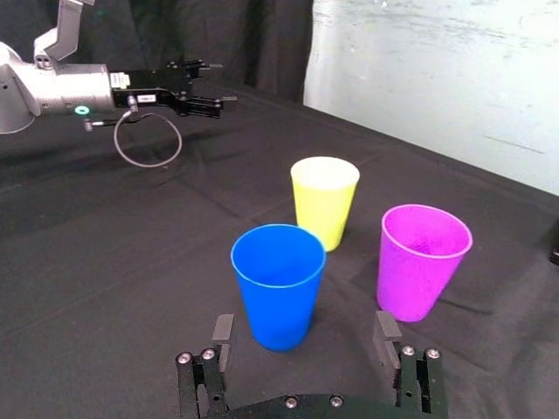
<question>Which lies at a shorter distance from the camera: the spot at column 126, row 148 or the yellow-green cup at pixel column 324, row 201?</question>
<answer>The yellow-green cup at pixel column 324, row 201, by the look of it.</answer>
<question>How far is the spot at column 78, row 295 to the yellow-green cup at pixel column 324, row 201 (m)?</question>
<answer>0.236m</answer>
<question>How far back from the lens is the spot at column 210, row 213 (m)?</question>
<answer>It's about 0.411m away.</answer>
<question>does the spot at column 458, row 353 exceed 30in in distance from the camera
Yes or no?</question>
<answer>no</answer>
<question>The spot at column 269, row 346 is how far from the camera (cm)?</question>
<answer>About 26.0cm.</answer>
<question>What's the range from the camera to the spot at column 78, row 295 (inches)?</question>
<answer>Maybe 12.1in.</answer>
